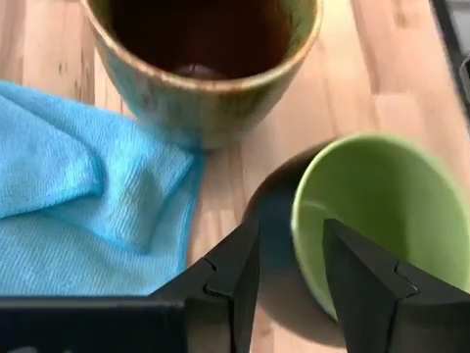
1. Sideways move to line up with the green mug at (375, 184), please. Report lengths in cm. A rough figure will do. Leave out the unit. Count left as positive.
-5
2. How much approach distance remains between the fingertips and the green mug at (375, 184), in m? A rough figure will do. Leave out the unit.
0.06
